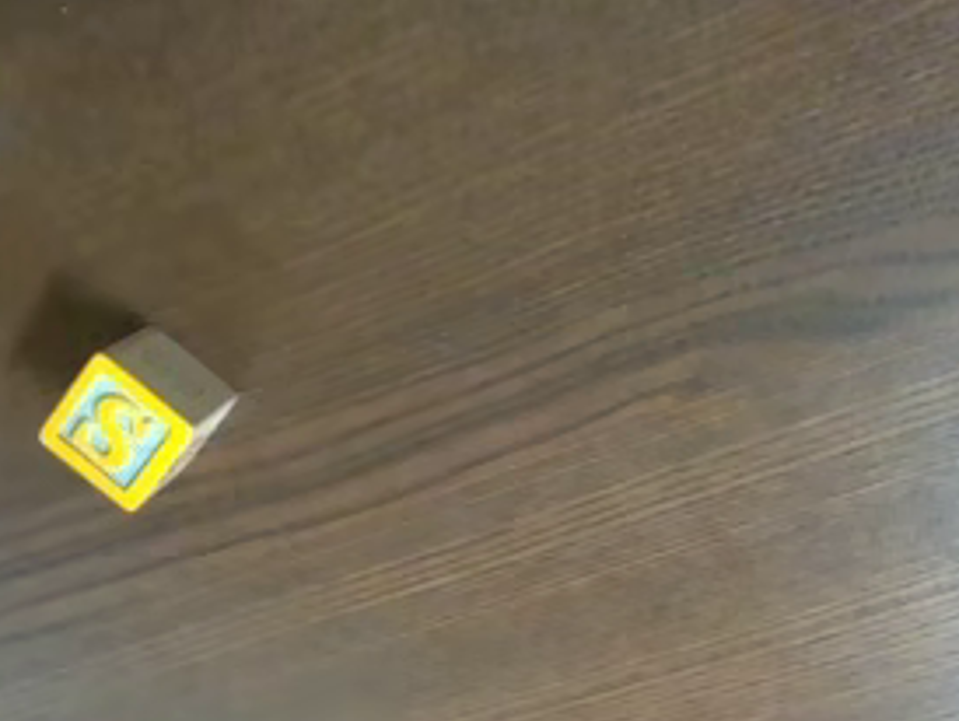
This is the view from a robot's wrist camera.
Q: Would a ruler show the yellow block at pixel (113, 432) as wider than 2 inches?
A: no
